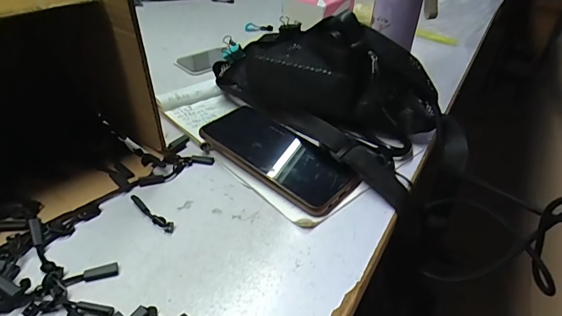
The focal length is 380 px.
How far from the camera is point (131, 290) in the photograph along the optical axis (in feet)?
0.91

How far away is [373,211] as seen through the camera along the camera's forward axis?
349 mm

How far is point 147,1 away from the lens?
0.88 meters

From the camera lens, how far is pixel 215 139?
0.40 metres

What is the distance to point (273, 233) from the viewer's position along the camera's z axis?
324 millimetres

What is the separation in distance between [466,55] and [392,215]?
0.53 metres

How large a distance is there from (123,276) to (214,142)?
6.27 inches

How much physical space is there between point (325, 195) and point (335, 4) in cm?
47.7

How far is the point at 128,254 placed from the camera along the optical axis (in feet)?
0.98

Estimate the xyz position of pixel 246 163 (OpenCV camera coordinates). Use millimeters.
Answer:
(-34, 5, 371)

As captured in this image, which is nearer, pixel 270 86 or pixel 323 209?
pixel 323 209

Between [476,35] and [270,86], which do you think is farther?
[476,35]

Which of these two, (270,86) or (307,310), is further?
(270,86)

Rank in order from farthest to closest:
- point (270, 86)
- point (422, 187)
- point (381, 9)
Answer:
point (381, 9) → point (270, 86) → point (422, 187)

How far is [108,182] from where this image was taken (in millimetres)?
360

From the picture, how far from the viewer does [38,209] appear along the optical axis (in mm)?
326

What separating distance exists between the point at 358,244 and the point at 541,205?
7.045 ft

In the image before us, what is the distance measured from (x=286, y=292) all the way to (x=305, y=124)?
189 mm

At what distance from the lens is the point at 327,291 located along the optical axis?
0.28 m

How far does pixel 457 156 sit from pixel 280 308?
23.9 cm

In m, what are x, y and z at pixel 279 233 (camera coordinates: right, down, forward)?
(-0.001, 0.065, 0.323)

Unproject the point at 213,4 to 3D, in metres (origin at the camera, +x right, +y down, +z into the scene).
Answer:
(-0.159, -0.361, 0.888)

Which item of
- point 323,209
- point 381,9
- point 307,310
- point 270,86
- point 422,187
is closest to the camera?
point 307,310
